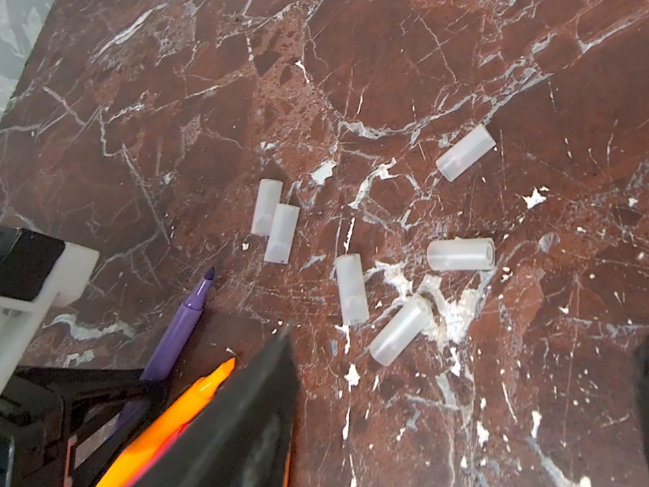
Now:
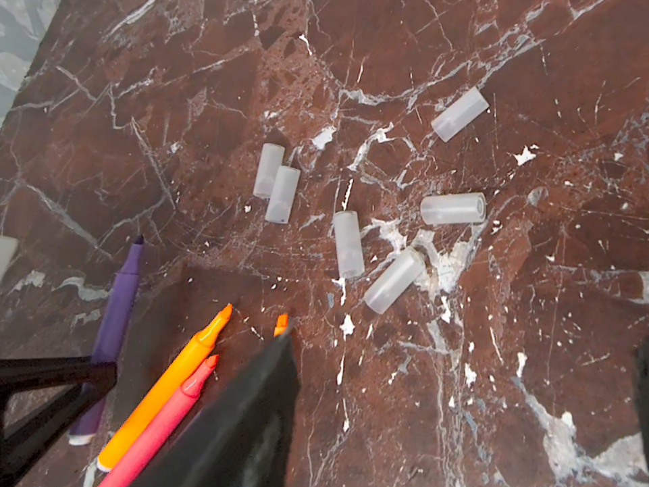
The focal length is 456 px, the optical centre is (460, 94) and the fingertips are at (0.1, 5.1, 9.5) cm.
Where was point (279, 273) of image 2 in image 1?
[280, 316]
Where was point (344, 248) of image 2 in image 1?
[347, 294]
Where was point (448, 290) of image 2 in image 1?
[457, 340]
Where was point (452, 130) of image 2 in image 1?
[458, 169]
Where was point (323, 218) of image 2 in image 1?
[324, 259]
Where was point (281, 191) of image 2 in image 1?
[280, 230]
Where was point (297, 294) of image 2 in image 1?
[299, 340]
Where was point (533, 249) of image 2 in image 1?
[546, 299]
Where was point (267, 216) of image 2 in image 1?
[266, 256]
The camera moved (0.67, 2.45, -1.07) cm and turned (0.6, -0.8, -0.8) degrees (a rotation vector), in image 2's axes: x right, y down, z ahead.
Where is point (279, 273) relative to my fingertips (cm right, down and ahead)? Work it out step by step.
Match in image 1: (280, 316)
Lens distortion: small
With the camera's turn undone = (280, 316) rotated by (-0.6, 0.8, 0.8) degrees = (283, 318)
Shift in y = 318 − 273 = 45 px
Pixels from centre = 318 − 94 = 224 px
Depth = (focal length × move down − pixels from centre × move ahead) / shift = (456 × 2.45 − 224 × (-1.07)) / 45 = (1117.2 − (-239.68)) / 45 = 1356.88 / 45 = 30.2 cm
Right of the camera ≈ -12.0 cm
Down from the camera ≈ 11.0 cm
Offset = (right, down, depth) − fingertips = (-12.0, 11.0, 30.2) − (0.1, 5.1, 9.5) = (-12.1, 5.9, 20.7) cm
Is that point where the fingertips would close? no
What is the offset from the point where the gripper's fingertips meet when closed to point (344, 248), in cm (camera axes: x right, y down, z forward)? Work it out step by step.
Match in image 1: (347, 294)
Lens distortion: small
With the camera's turn undone = (347, 294) rotated by (-0.6, 0.8, 0.8) degrees = (350, 297)
Shift in y = 297 − 248 = 49 px
Pixels from centre = 297 − 94 = 203 px
Depth = (focal length × move down − pixels from centre × move ahead) / shift = (456 × 2.45 − 203 × (-1.07)) / 49 = (1117.2 − (-217.21)) / 49 = 1334.41 / 49 = 27.2 cm
Right of the camera ≈ -7.0 cm
Down from the camera ≈ 8.6 cm
Offset = (right, down, depth) − fingertips = (-7.0, 8.6, 27.2) − (0.1, 5.1, 9.5) = (-7.1, 3.5, 17.7) cm
Is that point where the fingertips would close? no
